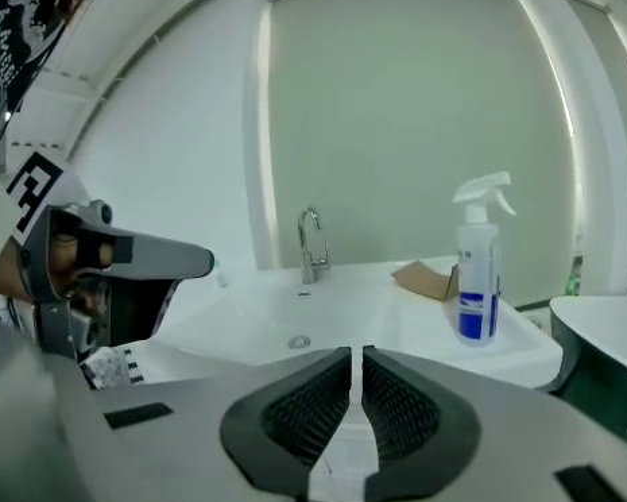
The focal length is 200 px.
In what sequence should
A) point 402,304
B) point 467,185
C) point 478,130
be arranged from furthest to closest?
1. point 478,130
2. point 402,304
3. point 467,185

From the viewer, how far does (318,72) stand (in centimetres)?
78.2

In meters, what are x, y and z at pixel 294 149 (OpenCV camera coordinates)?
(-0.099, -0.469, 0.889)

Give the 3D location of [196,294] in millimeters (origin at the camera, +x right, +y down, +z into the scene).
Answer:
(-436, 161, 720)

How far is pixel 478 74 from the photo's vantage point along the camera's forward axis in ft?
1.764

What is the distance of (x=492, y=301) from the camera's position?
207 mm

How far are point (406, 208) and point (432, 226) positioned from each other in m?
0.134

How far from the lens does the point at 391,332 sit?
34.5 cm

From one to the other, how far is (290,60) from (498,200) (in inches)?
45.95

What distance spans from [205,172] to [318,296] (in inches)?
30.13

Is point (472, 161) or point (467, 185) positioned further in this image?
point (472, 161)

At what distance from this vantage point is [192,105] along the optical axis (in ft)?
2.844

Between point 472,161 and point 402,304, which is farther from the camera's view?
point 472,161

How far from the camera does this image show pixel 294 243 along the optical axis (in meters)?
0.969

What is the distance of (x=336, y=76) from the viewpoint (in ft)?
2.492

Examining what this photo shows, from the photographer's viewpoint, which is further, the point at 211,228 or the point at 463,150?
the point at 211,228

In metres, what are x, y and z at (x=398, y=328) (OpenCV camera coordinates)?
(0.158, 0.151, 0.351)

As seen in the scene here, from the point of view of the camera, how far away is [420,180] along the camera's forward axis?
73.3 centimetres

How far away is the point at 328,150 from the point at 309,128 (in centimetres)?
14.3

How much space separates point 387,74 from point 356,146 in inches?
14.86

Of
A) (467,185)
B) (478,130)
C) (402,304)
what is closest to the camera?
(467,185)

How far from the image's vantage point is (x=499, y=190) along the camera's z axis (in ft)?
0.587

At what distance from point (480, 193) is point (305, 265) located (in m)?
0.570
